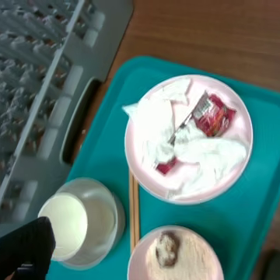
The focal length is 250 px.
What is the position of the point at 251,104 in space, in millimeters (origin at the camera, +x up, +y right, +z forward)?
(50, 159, 341)

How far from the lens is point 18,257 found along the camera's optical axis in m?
0.080

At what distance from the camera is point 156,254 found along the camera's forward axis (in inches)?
12.98

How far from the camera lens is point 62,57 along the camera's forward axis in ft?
1.247

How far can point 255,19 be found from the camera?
369 mm

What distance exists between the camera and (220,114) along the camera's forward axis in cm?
33.5

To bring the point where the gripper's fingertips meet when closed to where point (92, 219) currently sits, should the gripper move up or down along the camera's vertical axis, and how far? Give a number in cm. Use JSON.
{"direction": "down", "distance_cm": 6.3}

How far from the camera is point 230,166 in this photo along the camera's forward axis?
320 millimetres

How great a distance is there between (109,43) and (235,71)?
220mm

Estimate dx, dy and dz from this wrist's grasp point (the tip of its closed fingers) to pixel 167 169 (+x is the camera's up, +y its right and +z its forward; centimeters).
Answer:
(-0.5, 2.6, 24.3)

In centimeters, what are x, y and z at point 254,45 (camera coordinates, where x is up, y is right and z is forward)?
(14.4, 17.3, 36.2)

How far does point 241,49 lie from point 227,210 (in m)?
0.239

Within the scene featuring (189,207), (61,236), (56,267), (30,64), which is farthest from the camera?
(30,64)

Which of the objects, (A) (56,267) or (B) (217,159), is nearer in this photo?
(B) (217,159)

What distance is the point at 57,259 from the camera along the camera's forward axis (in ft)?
1.045

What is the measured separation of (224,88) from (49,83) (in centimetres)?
24.6

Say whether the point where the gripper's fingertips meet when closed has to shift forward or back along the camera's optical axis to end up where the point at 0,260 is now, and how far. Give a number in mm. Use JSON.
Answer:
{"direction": "back", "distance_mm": 21}

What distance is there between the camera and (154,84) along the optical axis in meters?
0.415

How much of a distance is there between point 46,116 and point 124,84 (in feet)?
0.444

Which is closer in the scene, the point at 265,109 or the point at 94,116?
the point at 265,109

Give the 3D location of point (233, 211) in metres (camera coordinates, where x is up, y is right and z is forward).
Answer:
(-0.096, 0.125, 0.325)

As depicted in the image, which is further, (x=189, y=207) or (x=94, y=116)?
(x=94, y=116)

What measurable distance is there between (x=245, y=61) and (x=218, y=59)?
4.2cm

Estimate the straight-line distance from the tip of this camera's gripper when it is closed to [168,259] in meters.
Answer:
0.256

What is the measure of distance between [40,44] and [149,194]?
1.188 feet

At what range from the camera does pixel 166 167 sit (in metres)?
0.336

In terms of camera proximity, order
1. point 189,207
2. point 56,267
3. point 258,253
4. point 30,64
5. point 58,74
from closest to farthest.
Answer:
point 258,253 < point 189,207 < point 58,74 < point 56,267 < point 30,64
